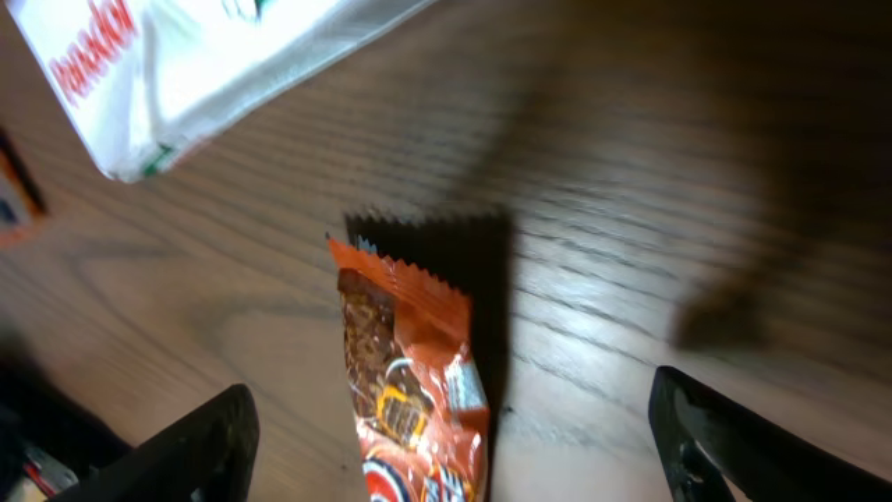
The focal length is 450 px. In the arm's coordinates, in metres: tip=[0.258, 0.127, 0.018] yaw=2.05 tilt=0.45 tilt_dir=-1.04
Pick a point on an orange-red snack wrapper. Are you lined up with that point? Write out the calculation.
Orange-red snack wrapper: pixel (416, 392)
Spot straight below the gripper: (479, 356)
Offset right in the image ≈ -0.016 m
Offset up in the image ≈ -0.013 m
Image right, in the arm's axes = (cos(yaw), sin(yaw)) = (cos(2.05), sin(2.05)) = (-0.461, 0.887)
Image up, in the arm's axes = (-sin(yaw), cos(yaw)) = (-0.887, -0.461)
Move = offset right × image right + offset up × image up = -0.016 × (-0.461, 0.887) + (-0.013) × (-0.887, -0.461) = (0.019, -0.008) m
New position = tip + move = (0.258, 0.127) + (0.019, -0.008) = (0.277, 0.119) m
Distance to move = √(0.019² + (-0.008)²) = 0.021 m
Lined up (within 0.02 m)? 0.021 ≥ 0.02, so no
